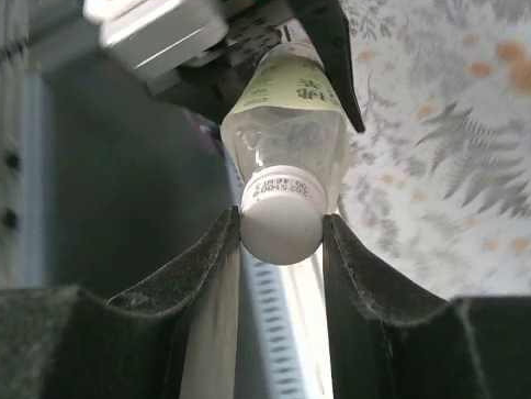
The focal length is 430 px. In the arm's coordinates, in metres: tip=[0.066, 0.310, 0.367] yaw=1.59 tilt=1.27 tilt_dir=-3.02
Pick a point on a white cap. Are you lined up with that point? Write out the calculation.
White cap: pixel (281, 223)
Spot straight below the gripper: (284, 219)
Offset right in the image ≈ 0.001 m
Offset up in the image ≈ -0.002 m
Image right, in the arm's axes = (cos(yaw), sin(yaw)) = (cos(1.59), sin(1.59)) = (-0.019, 1.000)
Image up, in the arm's axes = (-sin(yaw), cos(yaw)) = (-1.000, -0.019)
Move = offset right × image right + offset up × image up = 0.001 × (-0.019, 1.000) + (-0.002) × (-1.000, -0.019) = (0.002, 0.001) m
Goal = tip + move = (0.066, 0.310) + (0.002, 0.001) = (0.068, 0.311) m
Length of the move = √(0.002² + 0.001²) = 0.002 m
Lined up (within 0.02 m)? 0.002 < 0.02, so yes
